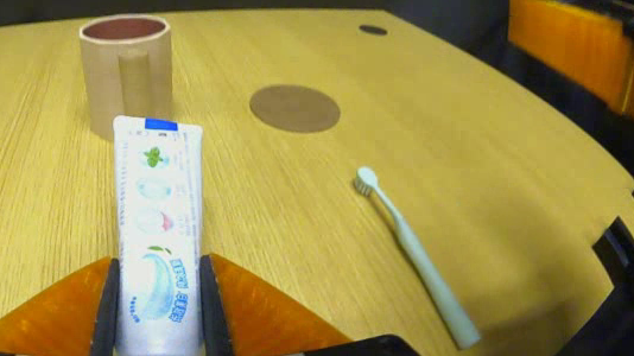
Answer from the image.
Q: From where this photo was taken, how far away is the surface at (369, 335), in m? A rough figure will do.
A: About 0.20m
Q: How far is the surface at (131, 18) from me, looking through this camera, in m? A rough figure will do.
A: About 0.25m
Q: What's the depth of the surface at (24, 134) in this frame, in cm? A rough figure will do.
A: About 25cm
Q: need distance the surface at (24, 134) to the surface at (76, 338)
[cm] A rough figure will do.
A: About 26cm
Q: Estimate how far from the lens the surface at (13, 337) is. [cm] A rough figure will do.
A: About 7cm
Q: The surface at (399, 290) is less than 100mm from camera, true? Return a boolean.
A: False
